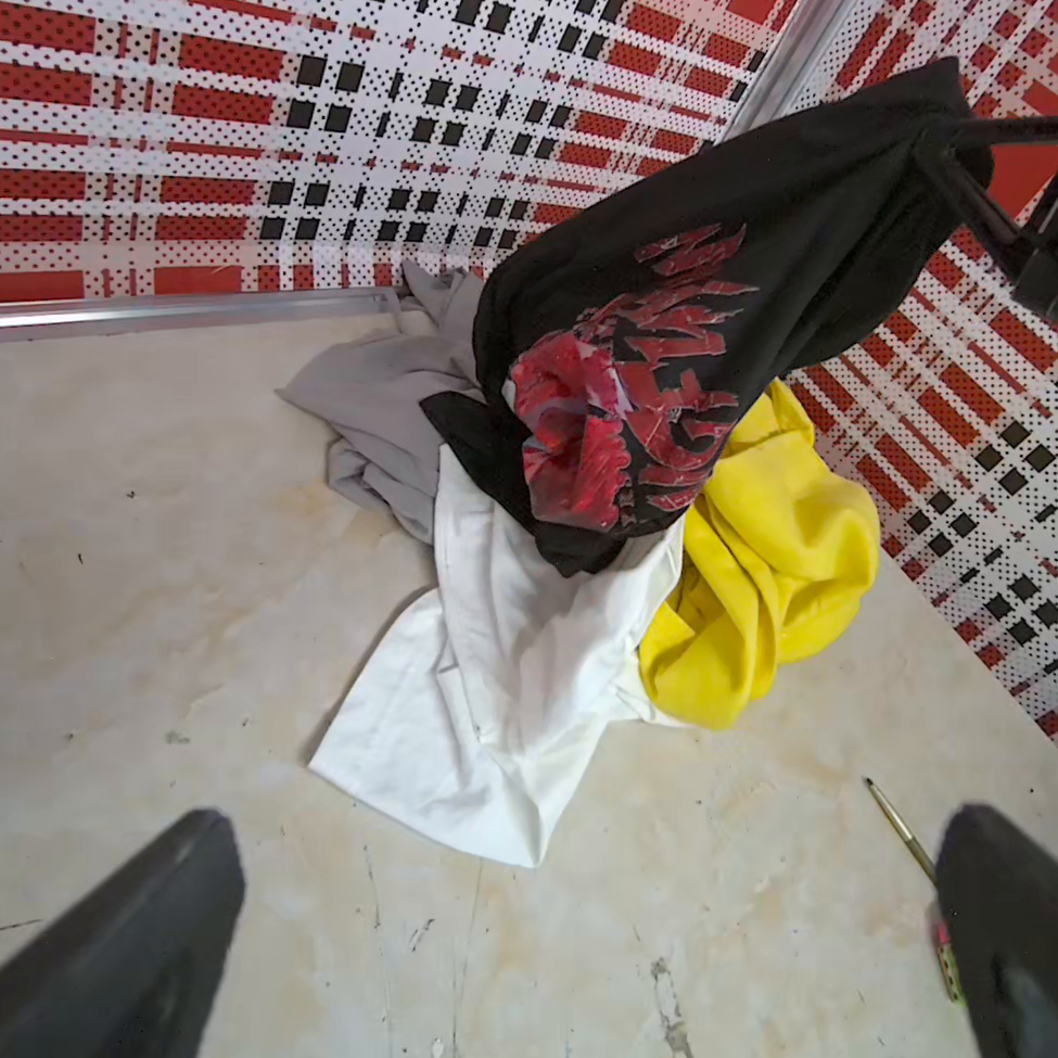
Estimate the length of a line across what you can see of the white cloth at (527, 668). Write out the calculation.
True size ≈ 18.6 cm
Endpoints: (400, 615), (657, 722)
Size in pixels = √((657 - 400)² + (722 - 615)²) = 278 px
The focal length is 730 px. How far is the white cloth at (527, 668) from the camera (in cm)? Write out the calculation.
Depth = focal length · true size / size in pixels = 730 · 18.6 / 278 = 48.8 cm
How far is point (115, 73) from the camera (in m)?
0.458
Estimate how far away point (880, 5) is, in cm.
74.6
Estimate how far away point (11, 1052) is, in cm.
6.3
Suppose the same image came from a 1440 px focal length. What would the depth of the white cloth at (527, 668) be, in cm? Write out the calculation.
Depth = focal length · true size / size in pixels = 1440 · 18.6 / 278 = 96.3 cm
